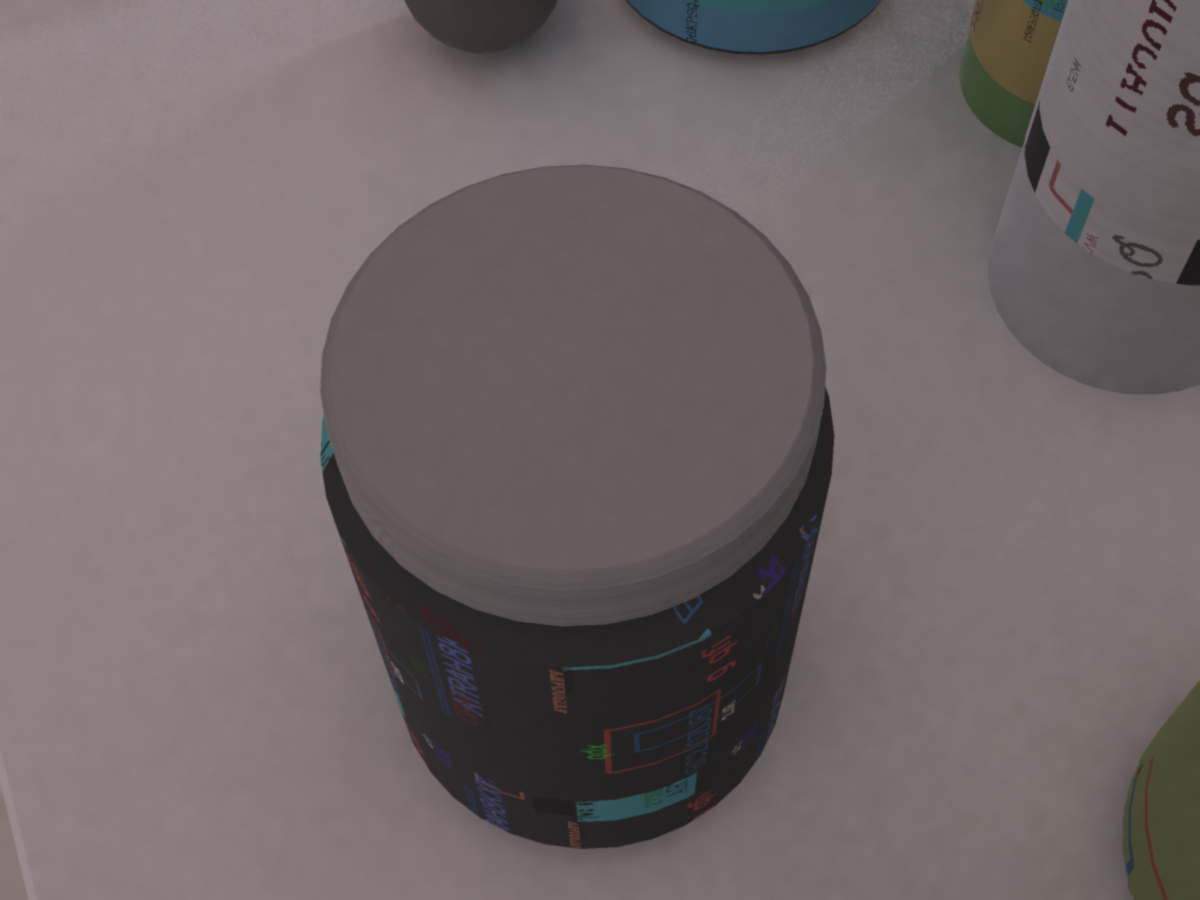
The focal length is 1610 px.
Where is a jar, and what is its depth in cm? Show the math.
Location: (580, 492)
Endpoints: (329, 507), (824, 507)
Size in the image = 824 - 329 = 495 px
Actual size ≈ 7.0 cm
Distance from the camera = focal length * actual size / size in the image = 1610 * 7.0 / 495 = 22.8 cm
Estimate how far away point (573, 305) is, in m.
0.223
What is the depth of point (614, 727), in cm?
23.8
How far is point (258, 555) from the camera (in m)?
0.330
